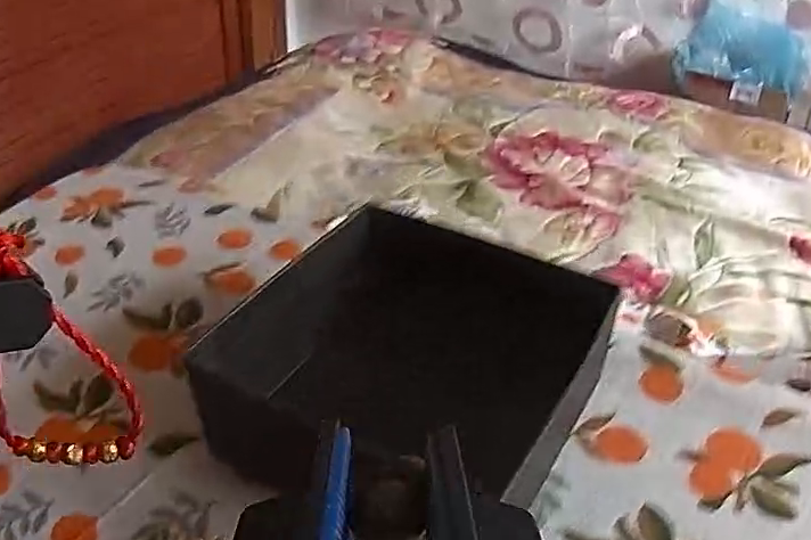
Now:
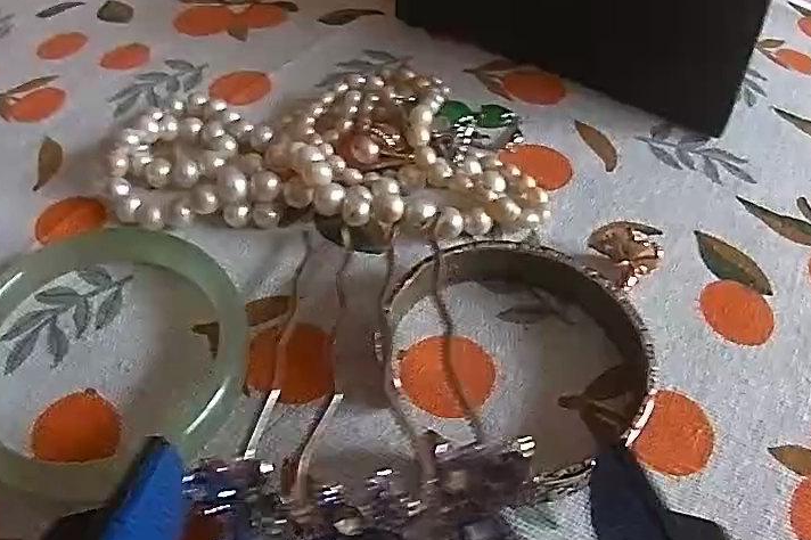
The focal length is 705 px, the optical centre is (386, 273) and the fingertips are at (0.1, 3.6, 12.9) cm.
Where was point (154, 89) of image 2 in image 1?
[11, 526]
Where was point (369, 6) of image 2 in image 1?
[194, 431]
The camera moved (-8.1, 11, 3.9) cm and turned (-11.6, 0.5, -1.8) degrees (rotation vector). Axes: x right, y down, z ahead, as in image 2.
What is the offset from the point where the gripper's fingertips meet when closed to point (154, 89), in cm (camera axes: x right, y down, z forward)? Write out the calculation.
Match in image 1: (11, 526)
Lens distortion: too large to triangulate
Depth ≈ 22.3 cm
Right of the camera ≈ -7.8 cm
Down from the camera ≈ -6.2 cm
From the fingertips = (right, down, depth) - fingertips = (-7.8, -6.2, 22.3) - (0.1, 3.6, 12.9) = (-7.9, -9.8, 9.4) cm
Between the fingers? no
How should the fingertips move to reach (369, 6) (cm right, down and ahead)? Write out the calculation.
Match in image 1: (194, 431)
Lens distortion: too large to triangulate
Depth ≈ 26.4 cm
Right of the camera ≈ -0.7 cm
Down from the camera ≈ -10.6 cm
From the fingertips = (right, down, depth) - fingertips = (-0.7, -10.6, 26.4) - (0.1, 3.6, 12.9) = (-0.8, -14.2, 13.5) cm
Between the fingers? no
